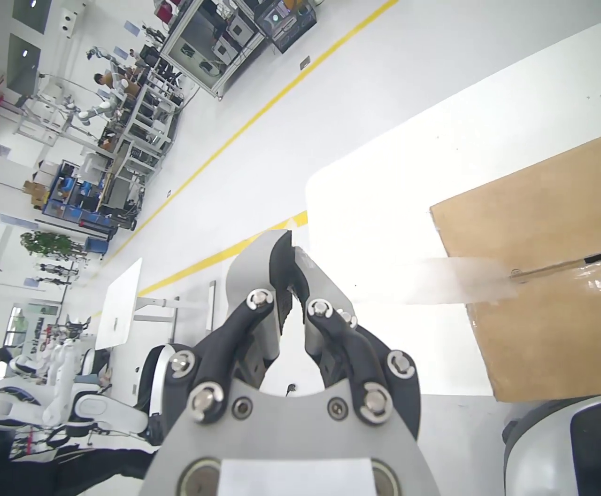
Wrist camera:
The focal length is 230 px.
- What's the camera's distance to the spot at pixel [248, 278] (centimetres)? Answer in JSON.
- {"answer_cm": 10.3}
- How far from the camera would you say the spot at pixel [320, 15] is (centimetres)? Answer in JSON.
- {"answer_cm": 203.3}
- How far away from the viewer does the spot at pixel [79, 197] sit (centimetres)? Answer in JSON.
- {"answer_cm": 488.1}
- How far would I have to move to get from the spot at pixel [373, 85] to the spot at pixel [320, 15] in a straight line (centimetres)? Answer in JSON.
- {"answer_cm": 137.5}
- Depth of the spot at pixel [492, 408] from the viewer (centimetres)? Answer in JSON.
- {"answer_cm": 70.1}
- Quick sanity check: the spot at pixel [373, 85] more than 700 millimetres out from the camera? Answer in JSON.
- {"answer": true}
